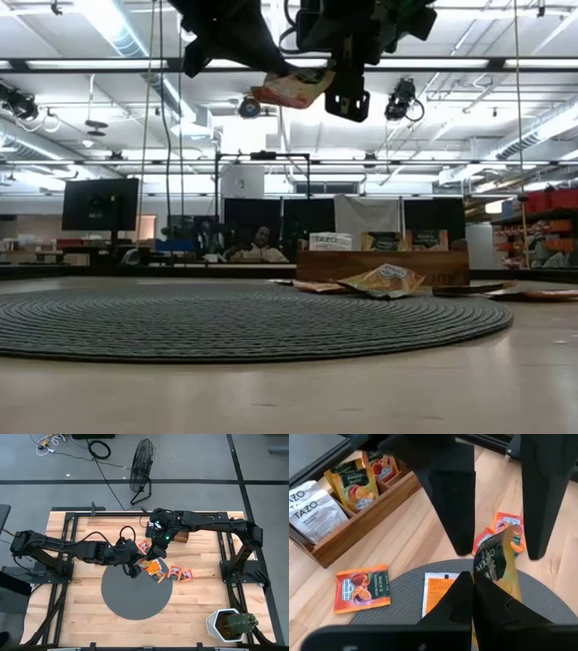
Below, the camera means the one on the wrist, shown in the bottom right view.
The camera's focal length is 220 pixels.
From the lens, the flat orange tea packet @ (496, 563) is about 12 cm away.
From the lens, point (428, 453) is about 12 cm away.
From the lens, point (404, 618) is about 31 cm away.
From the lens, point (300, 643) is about 29 cm away.
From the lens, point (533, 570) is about 35 cm away.
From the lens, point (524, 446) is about 8 cm away.
